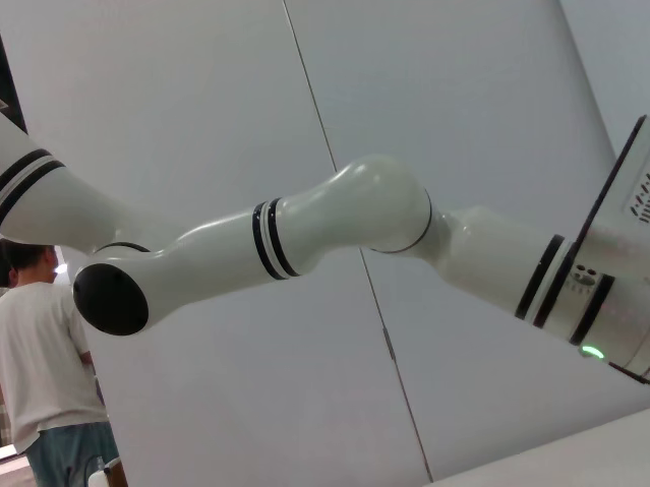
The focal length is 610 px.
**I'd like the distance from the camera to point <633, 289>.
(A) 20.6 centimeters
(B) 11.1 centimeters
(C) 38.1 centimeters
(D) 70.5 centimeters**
(C) 38.1 centimeters

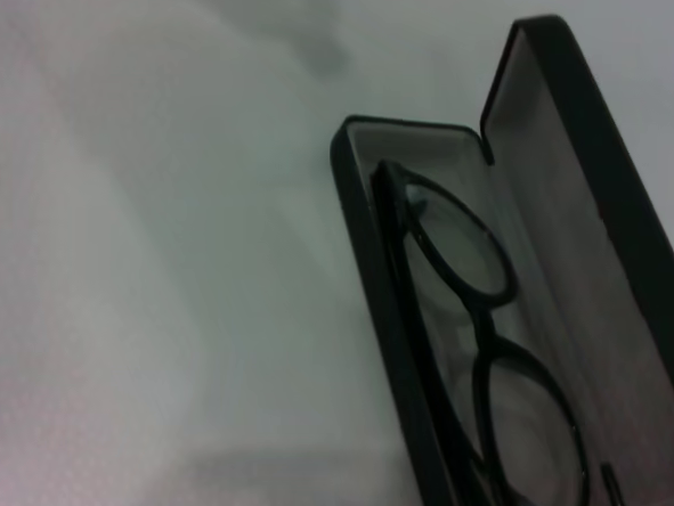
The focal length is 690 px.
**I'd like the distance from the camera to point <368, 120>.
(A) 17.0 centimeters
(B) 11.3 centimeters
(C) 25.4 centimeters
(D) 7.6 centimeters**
(C) 25.4 centimeters

